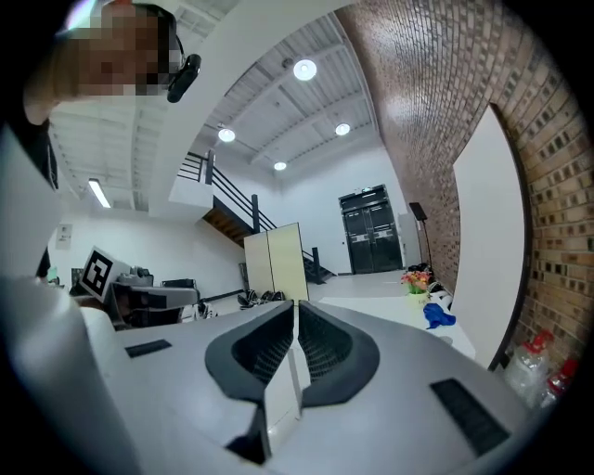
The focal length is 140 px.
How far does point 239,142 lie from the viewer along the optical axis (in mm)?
4986

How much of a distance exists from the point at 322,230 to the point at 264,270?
3.489 meters

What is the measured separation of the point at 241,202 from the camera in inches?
178.04

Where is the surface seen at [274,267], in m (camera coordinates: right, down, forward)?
(-0.548, 0.797, 3.243)

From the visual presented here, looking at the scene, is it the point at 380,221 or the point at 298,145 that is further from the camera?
the point at 298,145

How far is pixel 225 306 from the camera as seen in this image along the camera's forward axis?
3134mm

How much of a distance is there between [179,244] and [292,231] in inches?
131.29

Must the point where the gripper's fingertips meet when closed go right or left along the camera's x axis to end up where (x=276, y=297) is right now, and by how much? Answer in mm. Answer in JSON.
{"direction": "left", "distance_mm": 461}

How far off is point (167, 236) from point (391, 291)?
596.9cm

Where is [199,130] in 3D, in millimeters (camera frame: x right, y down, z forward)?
(-1055, -1117, 1109)

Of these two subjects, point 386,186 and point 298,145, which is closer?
point 386,186

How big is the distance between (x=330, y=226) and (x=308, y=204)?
4.988ft

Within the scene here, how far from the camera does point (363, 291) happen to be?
3253 mm

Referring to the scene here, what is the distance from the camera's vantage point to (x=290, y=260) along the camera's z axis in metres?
3.035

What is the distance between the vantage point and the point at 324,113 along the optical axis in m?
4.054

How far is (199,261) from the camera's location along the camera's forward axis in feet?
12.172

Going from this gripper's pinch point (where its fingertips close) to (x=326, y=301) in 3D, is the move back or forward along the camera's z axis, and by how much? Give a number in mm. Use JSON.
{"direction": "forward", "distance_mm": 862}

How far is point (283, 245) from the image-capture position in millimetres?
3144

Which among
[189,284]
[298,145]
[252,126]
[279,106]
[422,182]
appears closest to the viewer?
[422,182]

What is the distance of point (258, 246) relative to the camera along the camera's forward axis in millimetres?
3536

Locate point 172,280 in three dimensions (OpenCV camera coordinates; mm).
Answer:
(-3128, 1165, 2707)

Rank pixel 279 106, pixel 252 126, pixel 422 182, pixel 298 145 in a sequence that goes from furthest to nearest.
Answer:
pixel 298 145, pixel 252 126, pixel 279 106, pixel 422 182

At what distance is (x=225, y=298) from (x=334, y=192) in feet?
19.048

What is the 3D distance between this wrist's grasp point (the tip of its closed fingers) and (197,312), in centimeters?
302.3

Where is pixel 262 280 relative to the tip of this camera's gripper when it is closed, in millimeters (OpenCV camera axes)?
(-889, 1135, 3304)

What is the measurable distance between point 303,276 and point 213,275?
3.046 meters

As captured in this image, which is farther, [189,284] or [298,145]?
[298,145]
